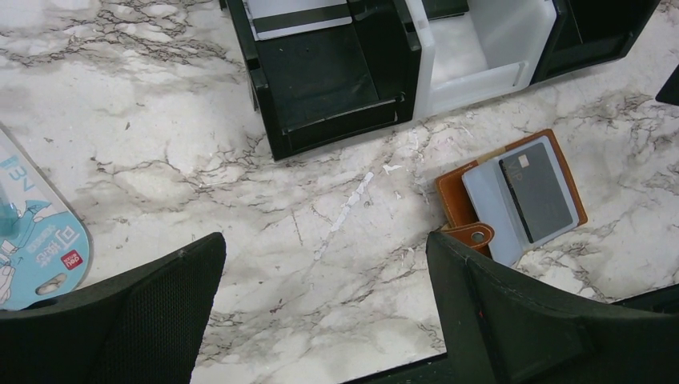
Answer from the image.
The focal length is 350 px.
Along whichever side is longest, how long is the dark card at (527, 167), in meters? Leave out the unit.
0.084
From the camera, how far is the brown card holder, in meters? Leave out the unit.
0.270
